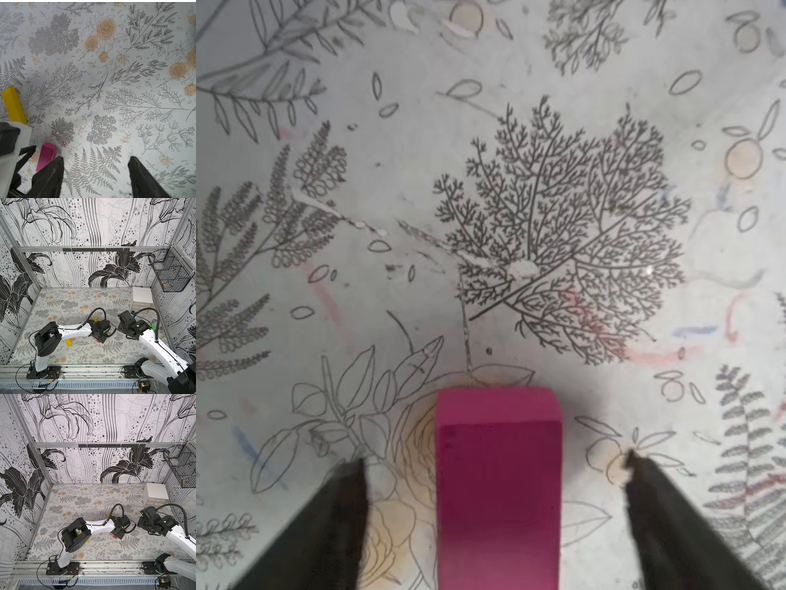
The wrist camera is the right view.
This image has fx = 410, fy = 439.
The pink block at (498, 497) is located 1 centimetre from the end effector's fingertips.
